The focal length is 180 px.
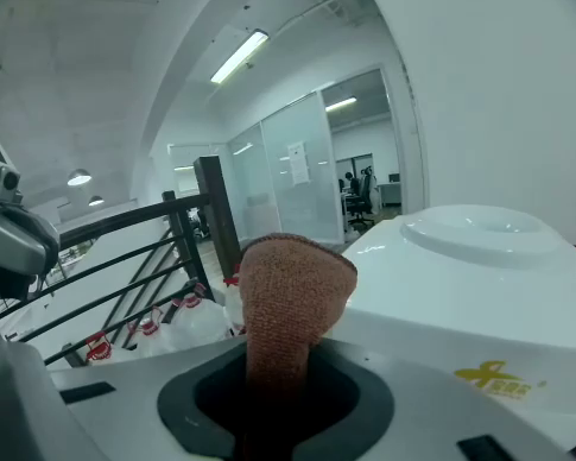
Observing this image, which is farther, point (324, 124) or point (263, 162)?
point (263, 162)

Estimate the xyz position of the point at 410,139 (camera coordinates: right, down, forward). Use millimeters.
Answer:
(1354, -1026, 1698)

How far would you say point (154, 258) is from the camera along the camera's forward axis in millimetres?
1938

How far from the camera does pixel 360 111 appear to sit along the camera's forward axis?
4.128 metres

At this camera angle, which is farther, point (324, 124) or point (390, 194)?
point (390, 194)

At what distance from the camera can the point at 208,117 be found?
3.366 metres

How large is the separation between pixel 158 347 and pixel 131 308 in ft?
5.692

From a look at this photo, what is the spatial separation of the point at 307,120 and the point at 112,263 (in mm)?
2858

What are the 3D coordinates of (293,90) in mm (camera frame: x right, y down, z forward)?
(110, -2175, 2449)

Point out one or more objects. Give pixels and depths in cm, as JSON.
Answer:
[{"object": "brown cloth", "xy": [293, 286], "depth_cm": 7.5}]

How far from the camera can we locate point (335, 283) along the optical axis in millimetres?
83

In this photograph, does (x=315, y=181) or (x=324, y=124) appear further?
(x=315, y=181)

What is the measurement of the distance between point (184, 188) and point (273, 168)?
193.6 centimetres

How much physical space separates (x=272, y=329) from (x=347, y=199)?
11.732ft

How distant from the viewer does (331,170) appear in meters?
2.523

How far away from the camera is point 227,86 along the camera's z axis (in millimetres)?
2676

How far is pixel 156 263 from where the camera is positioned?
194.1cm

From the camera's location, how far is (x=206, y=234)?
4.724 m
